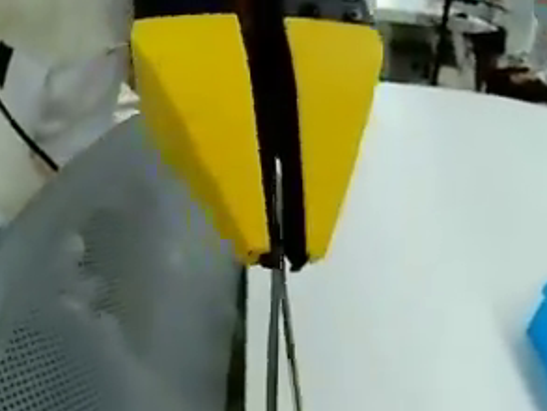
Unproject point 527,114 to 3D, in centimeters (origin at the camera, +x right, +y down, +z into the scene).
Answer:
(52.0, -21.0, 68.8)

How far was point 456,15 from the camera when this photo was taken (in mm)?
1861

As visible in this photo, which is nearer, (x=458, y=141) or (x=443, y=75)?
(x=458, y=141)

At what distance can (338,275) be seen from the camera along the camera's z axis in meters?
0.34

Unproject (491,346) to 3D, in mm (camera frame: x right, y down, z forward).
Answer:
(181, 110, 274)

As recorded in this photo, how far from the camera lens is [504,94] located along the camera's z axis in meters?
1.85

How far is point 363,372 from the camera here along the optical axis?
10.36 inches

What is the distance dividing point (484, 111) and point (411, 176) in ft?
1.13

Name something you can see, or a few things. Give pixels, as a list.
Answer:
- grey mesh chair (77, 410)

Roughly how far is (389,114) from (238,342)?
1.555 feet

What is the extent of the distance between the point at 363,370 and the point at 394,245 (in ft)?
0.48

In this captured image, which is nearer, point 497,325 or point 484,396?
point 484,396

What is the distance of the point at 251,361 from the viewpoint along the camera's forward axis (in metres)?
0.27

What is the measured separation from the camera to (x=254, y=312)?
0.31 metres

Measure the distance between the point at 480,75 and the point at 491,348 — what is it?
2265mm

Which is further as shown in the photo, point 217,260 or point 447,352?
point 217,260

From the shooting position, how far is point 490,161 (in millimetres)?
516

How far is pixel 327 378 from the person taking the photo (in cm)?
26.1
